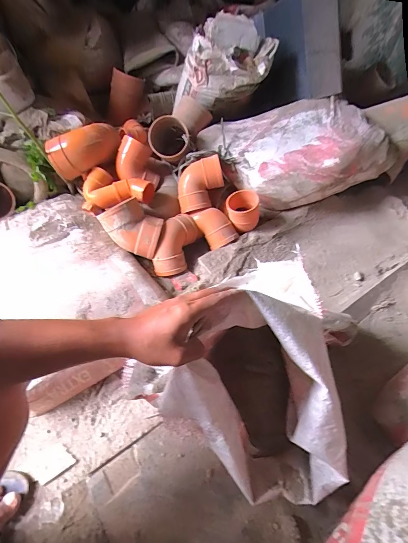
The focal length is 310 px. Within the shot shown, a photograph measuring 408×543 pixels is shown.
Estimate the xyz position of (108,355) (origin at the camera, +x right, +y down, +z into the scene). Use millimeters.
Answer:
(-111, 97, 359)

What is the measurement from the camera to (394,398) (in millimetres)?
568

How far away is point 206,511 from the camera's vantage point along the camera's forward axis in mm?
557

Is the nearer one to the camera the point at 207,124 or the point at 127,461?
the point at 127,461

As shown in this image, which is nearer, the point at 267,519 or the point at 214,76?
the point at 267,519

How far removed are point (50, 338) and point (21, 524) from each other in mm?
488

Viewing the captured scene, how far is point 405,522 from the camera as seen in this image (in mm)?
371

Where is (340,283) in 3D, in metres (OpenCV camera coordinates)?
(0.372, 0.034, 0.849)

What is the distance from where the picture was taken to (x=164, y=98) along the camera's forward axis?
1180mm

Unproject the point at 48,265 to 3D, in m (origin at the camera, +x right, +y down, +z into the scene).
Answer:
(-0.398, -0.015, 0.794)

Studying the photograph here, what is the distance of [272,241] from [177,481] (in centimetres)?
63.2

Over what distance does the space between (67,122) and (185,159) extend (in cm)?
40.0

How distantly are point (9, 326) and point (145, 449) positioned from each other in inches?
16.34

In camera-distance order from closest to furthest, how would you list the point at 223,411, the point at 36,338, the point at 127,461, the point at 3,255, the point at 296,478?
1. the point at 36,338
2. the point at 223,411
3. the point at 296,478
4. the point at 127,461
5. the point at 3,255

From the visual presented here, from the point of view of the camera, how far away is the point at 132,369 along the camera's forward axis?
1.877ft

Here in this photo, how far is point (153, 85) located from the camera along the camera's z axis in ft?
3.950

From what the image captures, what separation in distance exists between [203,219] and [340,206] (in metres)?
0.479

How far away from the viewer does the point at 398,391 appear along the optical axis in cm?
57.2

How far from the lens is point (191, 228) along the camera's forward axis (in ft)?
2.963

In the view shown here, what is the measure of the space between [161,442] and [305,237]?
0.673 m

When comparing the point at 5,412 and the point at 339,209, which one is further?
the point at 339,209

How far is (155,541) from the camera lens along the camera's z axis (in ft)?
1.765

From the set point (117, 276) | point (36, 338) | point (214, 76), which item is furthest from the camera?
point (214, 76)
